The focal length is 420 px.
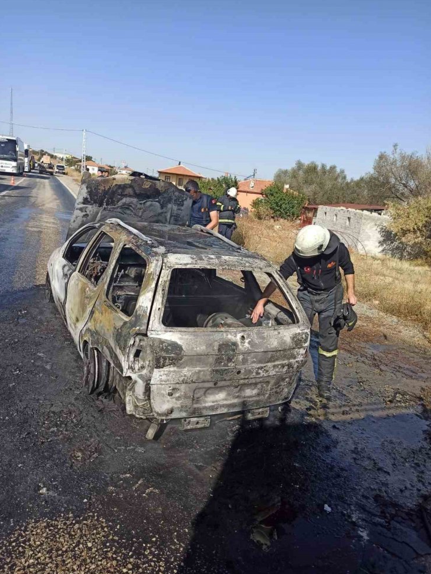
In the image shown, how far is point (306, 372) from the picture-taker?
4.95 meters

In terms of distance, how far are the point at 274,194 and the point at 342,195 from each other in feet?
63.6

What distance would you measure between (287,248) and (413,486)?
35.0 feet

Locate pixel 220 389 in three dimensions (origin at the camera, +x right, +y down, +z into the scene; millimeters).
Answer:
(38, 738, 3004)

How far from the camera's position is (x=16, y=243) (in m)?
9.71

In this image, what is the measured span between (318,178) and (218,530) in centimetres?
5883

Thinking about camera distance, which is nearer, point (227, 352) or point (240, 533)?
point (240, 533)

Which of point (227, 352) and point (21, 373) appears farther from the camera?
point (21, 373)

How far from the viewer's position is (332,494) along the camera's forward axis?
2.90 metres

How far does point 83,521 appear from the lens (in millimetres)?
2332

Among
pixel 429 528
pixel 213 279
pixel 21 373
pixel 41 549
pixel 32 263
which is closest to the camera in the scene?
pixel 41 549

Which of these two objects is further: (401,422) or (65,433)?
(401,422)

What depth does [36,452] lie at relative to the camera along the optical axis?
2.83m

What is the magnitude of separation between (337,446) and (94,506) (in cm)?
202

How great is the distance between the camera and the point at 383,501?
2.92 meters

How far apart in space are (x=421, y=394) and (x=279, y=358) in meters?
2.58

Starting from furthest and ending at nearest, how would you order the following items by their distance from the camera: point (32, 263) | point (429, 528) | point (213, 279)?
point (32, 263) → point (213, 279) → point (429, 528)

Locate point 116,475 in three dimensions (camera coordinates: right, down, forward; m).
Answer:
(-0.65, 1.24, 2.74)

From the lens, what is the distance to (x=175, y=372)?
110 inches

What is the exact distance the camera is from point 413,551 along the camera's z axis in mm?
2491

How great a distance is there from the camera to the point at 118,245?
362 centimetres

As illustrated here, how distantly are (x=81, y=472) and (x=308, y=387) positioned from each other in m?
2.59

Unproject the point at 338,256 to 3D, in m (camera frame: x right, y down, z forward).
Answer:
(1.22, -0.30, 4.16)
